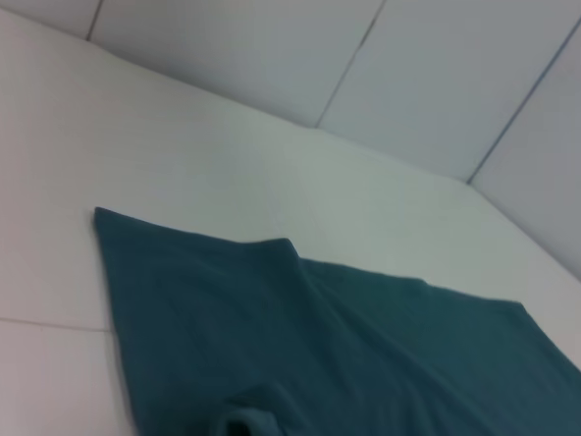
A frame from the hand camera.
Pixel 153,269 has a depth from the camera of 44.1 cm.
Of pixel 556,91 and pixel 226,300, the one nearer the lens is pixel 226,300.
Looking at pixel 513,366 and pixel 512,81, what sits nearer the lens is pixel 513,366.
Measured from the camera, pixel 551,121 is 111.5 cm away.
From the viewpoint of this photo, pixel 177,345 is 38.2 cm away.
